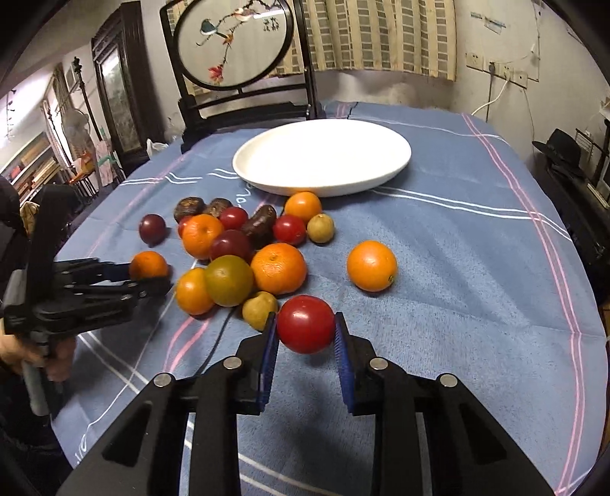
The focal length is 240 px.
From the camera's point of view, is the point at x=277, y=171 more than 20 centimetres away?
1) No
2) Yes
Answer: 2)
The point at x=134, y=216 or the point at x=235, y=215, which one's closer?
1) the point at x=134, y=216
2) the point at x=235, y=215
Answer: 2)
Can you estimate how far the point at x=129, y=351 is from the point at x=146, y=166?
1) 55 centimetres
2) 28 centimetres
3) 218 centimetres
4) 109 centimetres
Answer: 1)
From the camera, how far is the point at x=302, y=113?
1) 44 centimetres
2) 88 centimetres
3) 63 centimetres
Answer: 1)
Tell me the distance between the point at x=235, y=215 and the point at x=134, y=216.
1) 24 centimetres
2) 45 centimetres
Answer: 1)
